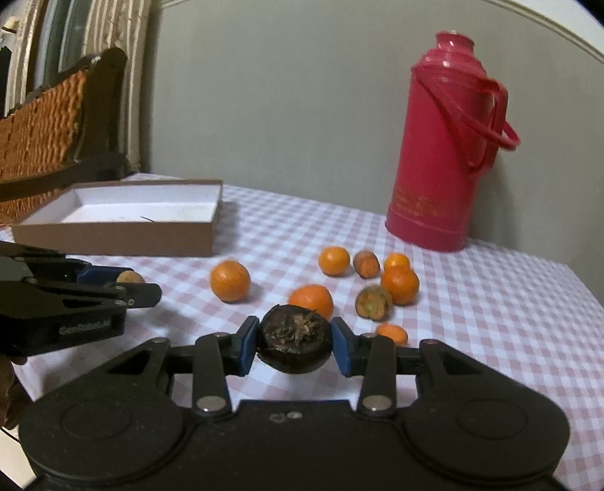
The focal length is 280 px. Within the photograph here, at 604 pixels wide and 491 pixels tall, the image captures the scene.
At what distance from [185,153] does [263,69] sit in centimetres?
31.1

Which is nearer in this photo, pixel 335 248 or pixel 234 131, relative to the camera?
pixel 335 248

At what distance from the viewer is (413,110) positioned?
0.37 metres

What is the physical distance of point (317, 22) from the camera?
1.466 ft

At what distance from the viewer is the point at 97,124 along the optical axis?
1.921ft

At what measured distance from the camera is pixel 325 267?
314 millimetres

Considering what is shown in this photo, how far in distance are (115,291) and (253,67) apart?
0.60m

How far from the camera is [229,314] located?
0.799 feet

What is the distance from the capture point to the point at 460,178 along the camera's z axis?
14.09 inches

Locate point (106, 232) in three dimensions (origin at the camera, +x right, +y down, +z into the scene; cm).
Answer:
(-23.1, -2.9, 28.8)

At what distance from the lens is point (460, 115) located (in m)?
0.28

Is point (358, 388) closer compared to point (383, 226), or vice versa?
point (358, 388)

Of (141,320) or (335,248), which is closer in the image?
(141,320)

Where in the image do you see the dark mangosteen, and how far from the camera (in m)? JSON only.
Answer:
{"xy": [295, 344], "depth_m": 0.123}

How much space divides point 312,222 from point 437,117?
0.26 metres

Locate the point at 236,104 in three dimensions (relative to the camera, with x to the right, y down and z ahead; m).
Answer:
(-0.139, -0.357, 0.588)

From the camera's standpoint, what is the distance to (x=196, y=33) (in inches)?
21.05

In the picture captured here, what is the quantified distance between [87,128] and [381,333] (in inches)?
32.85
